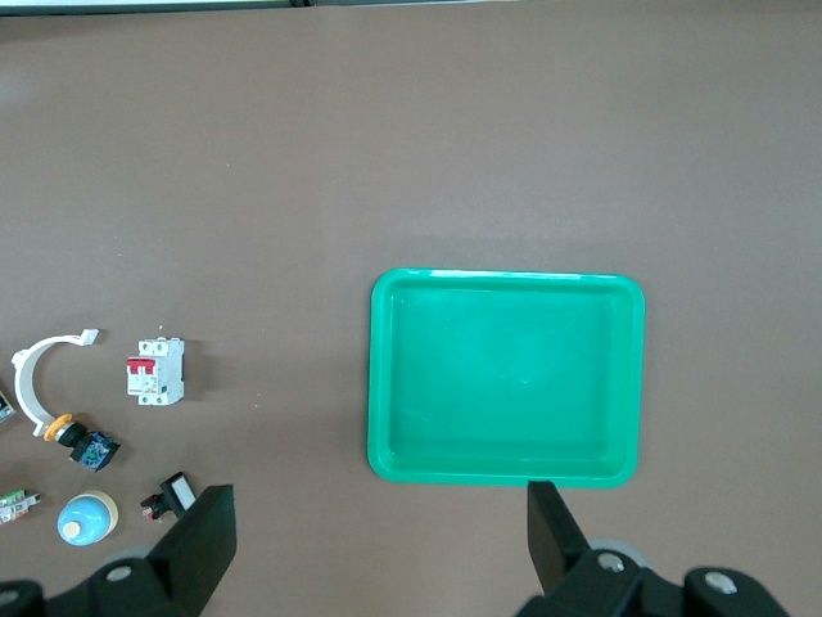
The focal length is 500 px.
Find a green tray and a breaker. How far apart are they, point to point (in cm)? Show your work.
Green tray: at (506, 373), depth ≈ 63.1 cm
Breaker: at (156, 372), depth ≈ 57.6 cm
Offset across the image ≈ 41.8 cm
Depth offset = 63.1 − 57.6 = 5.5 cm
Straight-line distance = √(offset across the image² + depth offset²) = √(41.8² + 5.5²) = 42.2 cm
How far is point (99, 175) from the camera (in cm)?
62.9
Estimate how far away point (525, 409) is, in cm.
63.3
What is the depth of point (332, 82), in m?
0.619
